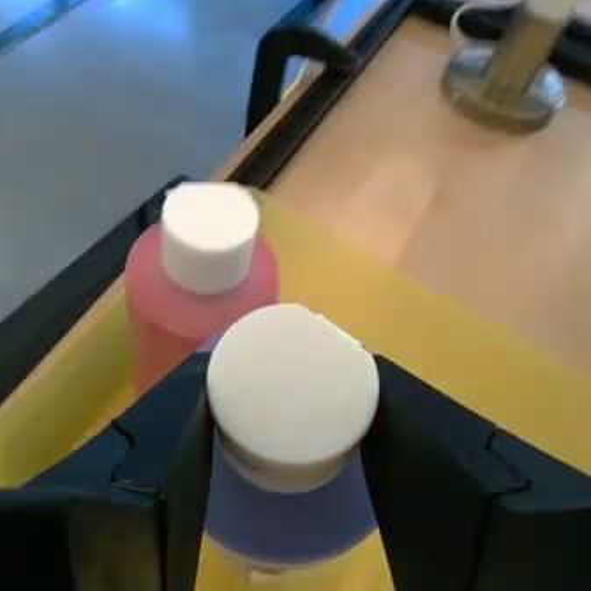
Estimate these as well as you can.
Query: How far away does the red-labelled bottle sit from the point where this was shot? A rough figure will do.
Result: 16 cm or so.
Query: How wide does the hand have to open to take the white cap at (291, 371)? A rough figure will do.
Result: Maybe 3 cm.
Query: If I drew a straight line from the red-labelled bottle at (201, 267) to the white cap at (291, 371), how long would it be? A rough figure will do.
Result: Straight line: 8 cm.
